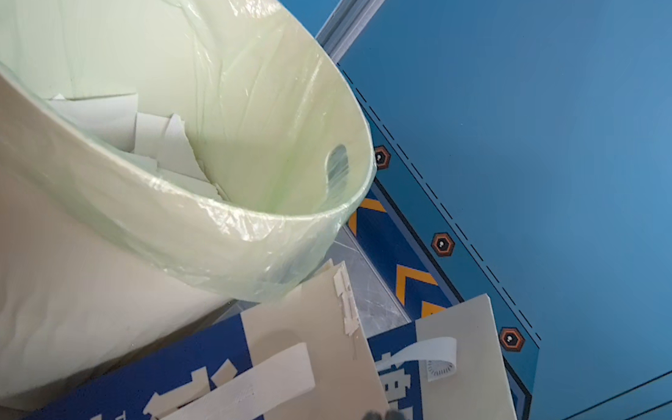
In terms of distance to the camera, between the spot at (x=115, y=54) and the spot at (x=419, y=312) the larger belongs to the spot at (x=419, y=312).
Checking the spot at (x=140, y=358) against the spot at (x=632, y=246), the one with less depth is the spot at (x=140, y=358).
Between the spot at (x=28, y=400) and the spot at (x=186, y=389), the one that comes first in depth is the spot at (x=186, y=389).
